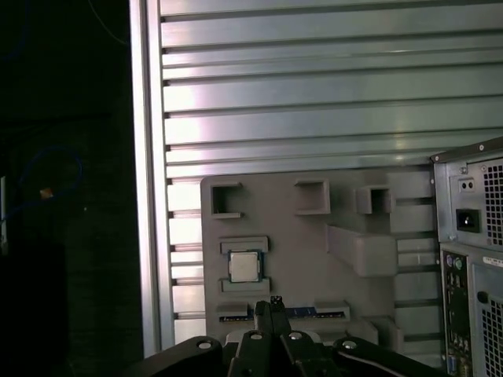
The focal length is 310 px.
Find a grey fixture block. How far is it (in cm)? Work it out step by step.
Location: (372, 199)
Opposite edges: (354, 200), (393, 198)
Size in pixels = √((393 - 354)² + (200 - 198)²) = 39 px
True size ≈ 4.3 cm
Depth = focal length · true size / size in pixels = 310 · 4.3 / 39 = 34.2 cm
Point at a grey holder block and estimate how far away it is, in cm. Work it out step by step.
Location: (371, 254)
Opposite edges: (357, 274), (364, 233)
Size in pixels = √((364 - 357)² + (274 - 233)²) = 42 px
True size ≈ 3.0 cm
Depth = focal length · true size / size in pixels = 310 · 3.0 / 42 = 22.1 cm
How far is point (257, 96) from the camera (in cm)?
37.4
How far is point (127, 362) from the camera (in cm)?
120.6
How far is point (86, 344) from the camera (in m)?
1.209
